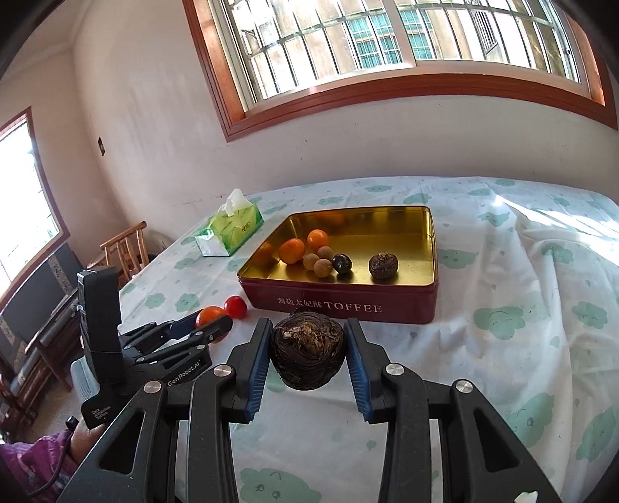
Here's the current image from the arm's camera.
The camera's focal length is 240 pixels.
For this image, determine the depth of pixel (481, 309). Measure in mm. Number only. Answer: 200
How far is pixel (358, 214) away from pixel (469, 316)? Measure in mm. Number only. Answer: 229
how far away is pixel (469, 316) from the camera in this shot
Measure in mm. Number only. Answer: 200
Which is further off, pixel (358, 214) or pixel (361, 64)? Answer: pixel (361, 64)
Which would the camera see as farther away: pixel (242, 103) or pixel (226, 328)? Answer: pixel (242, 103)
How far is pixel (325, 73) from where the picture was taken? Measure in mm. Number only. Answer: 783
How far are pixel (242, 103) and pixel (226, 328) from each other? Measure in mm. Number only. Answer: 1007
